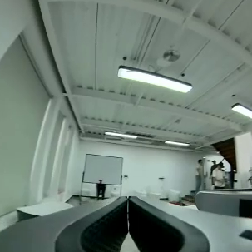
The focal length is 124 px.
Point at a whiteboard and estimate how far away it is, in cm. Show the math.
Location: (102, 170)
Edge pixels: (84, 168), (122, 171)
Size in the image = sqrt((122 - 84)^2 + (171 - 168)^2) = 38 px
True size: about 118.8 cm
Distance from the camera = focal length * true size / size in the image = 124 * 118.8 / 38 = 387.7 cm
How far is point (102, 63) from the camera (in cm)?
191.5
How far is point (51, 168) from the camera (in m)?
2.719
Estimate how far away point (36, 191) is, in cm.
178.9
